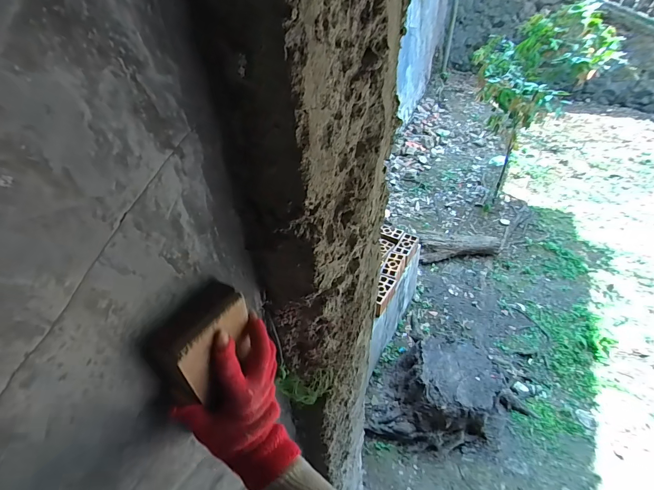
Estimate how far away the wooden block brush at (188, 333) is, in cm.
35.6
